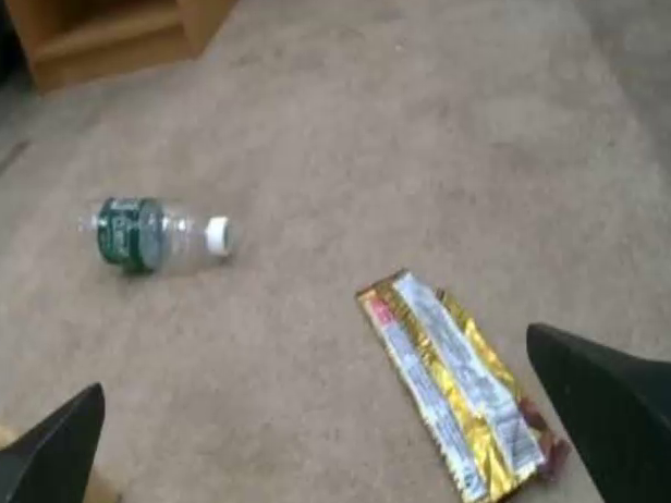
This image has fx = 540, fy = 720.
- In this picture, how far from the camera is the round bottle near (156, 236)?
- Approximately 56.0 cm.
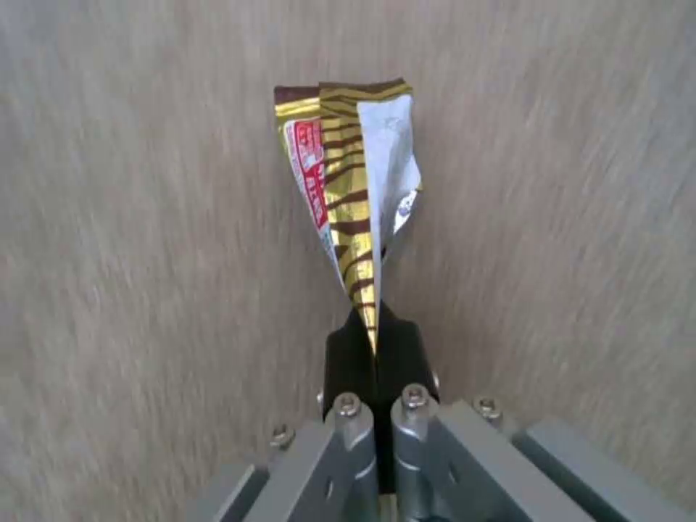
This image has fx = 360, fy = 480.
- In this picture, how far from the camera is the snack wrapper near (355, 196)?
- Approximately 10.2 cm.
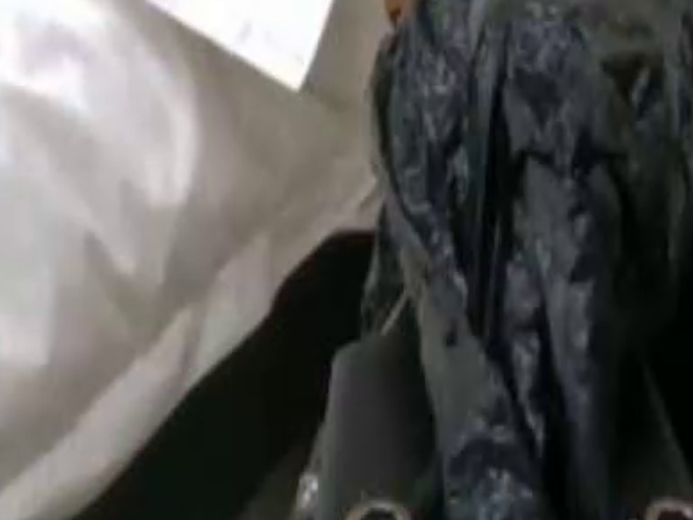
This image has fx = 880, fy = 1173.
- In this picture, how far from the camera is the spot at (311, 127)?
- Approximately 62.6 cm.
